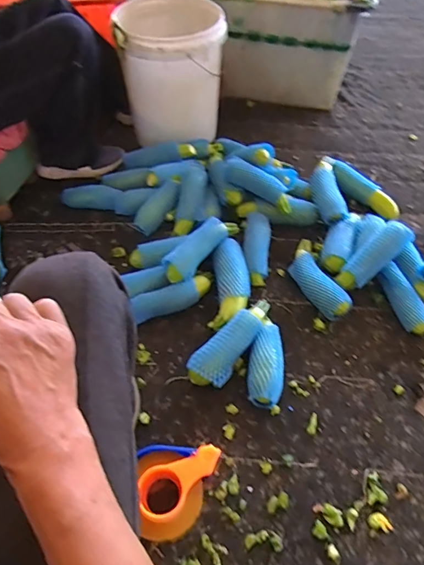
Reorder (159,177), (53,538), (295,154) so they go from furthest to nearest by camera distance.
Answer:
(295,154) > (159,177) > (53,538)

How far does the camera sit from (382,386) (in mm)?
918

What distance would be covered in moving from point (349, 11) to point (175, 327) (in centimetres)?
107.1

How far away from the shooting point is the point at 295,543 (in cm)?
74.8

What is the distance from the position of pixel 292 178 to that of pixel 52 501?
3.350 feet

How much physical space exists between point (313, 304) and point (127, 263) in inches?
18.99

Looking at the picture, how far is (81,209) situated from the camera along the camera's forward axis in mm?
1296

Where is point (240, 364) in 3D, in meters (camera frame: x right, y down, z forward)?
(0.061, 0.177, 0.934)

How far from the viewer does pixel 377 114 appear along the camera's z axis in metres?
1.546

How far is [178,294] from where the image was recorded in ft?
3.364

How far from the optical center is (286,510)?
30.52 inches

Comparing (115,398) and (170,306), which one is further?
(170,306)

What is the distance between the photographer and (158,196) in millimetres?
1194

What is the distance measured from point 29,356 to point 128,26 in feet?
4.502

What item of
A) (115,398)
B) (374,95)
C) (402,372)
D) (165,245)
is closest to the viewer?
(115,398)

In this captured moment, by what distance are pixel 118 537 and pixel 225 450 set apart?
0.549m

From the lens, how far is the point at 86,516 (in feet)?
1.029

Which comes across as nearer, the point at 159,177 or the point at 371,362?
the point at 371,362

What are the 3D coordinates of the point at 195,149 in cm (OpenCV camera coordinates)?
(-5.2, -41.6, 131.1)

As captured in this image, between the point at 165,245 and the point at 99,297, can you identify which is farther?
the point at 165,245

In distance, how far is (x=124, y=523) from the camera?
1.076 feet

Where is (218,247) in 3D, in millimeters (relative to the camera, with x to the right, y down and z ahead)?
(15, -89, 1068)

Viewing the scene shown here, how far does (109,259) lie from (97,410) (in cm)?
81.2
